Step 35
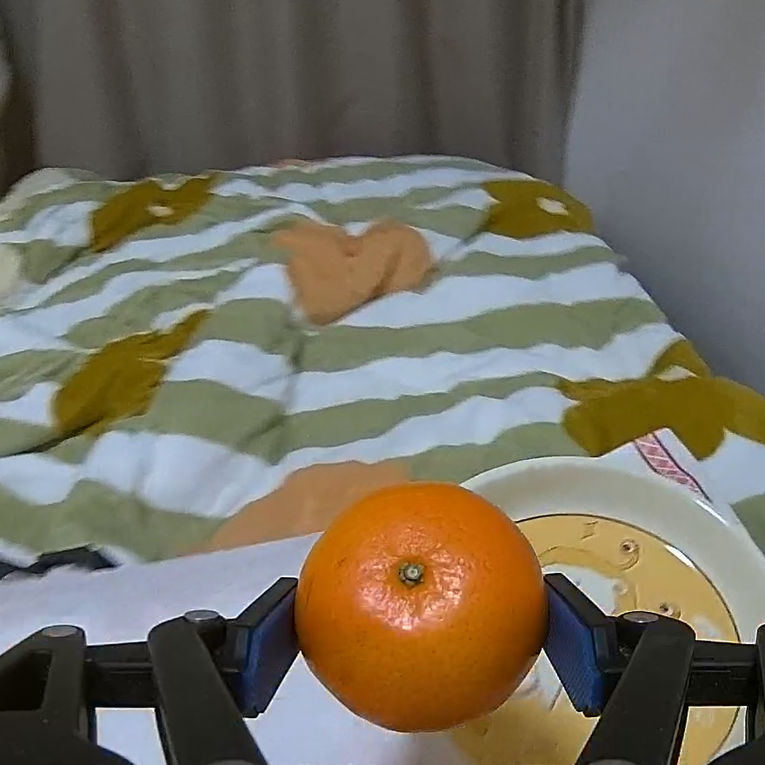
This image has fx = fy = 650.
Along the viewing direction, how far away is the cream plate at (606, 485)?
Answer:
0.35m
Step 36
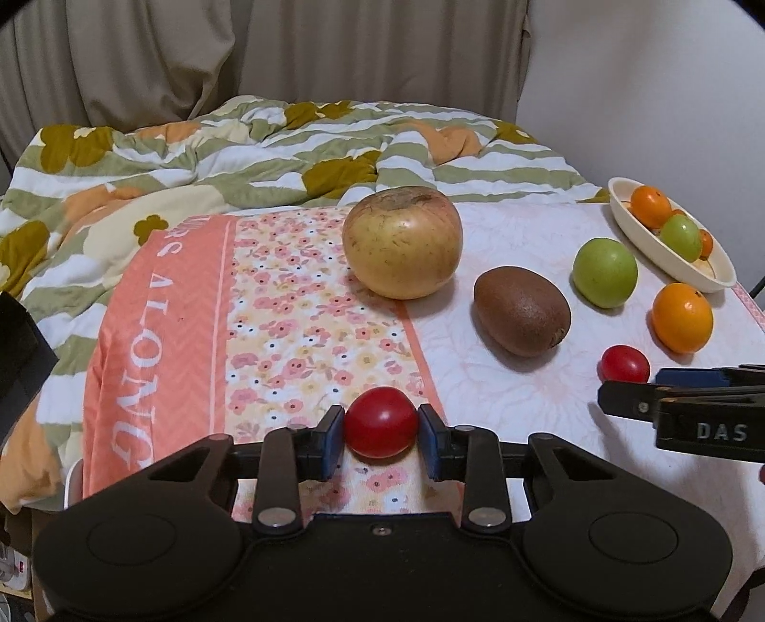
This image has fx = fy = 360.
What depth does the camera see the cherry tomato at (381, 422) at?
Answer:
0.14m
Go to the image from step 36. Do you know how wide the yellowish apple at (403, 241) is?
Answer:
0.07m
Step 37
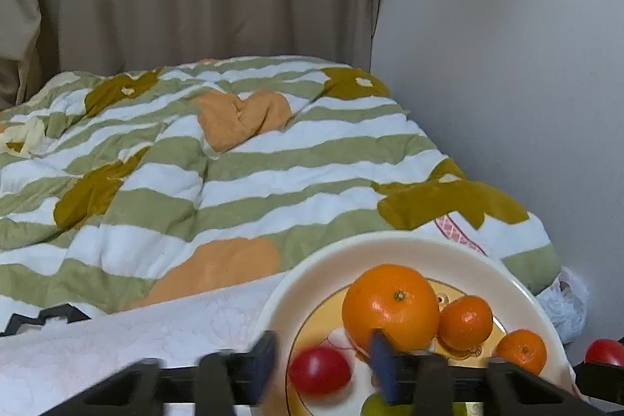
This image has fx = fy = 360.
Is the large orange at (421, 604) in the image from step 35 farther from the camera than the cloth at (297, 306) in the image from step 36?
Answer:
No
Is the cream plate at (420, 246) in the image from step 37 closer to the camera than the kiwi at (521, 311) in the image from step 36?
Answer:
No
